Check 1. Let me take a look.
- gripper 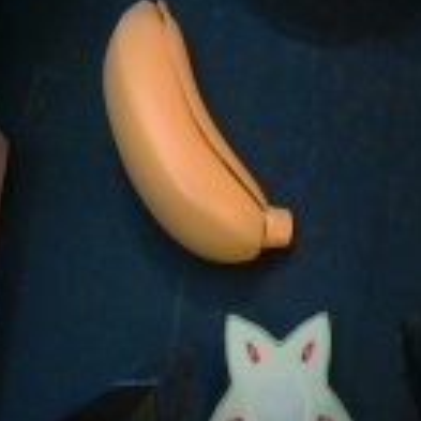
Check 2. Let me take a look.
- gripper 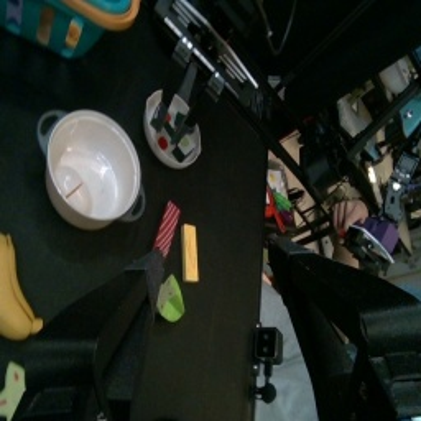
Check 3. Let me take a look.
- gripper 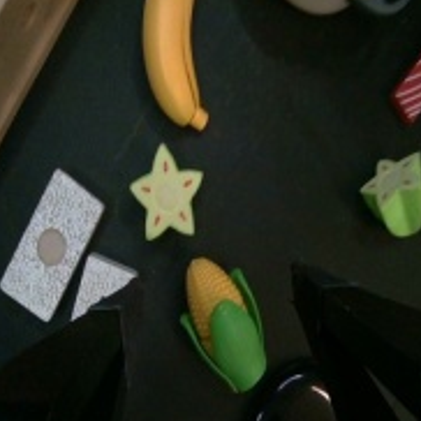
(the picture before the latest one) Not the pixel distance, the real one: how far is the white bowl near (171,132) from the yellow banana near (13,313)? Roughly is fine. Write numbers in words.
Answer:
twenty-nine centimetres
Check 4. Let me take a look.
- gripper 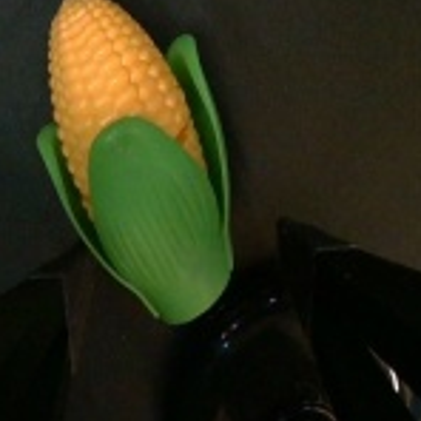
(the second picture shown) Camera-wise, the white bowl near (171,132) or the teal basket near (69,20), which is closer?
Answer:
the teal basket
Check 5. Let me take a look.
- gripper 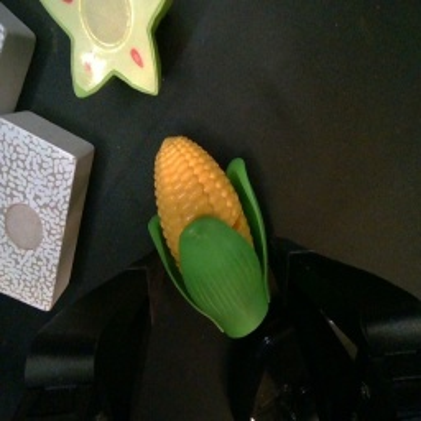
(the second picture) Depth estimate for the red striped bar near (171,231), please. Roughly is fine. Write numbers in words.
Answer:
forty-three centimetres
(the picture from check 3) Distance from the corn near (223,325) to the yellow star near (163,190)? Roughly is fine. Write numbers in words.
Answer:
eight centimetres
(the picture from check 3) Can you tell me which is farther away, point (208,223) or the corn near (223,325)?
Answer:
point (208,223)
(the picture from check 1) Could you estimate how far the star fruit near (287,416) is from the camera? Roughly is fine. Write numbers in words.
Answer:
fifteen centimetres
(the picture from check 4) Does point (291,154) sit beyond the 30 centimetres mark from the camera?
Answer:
nope
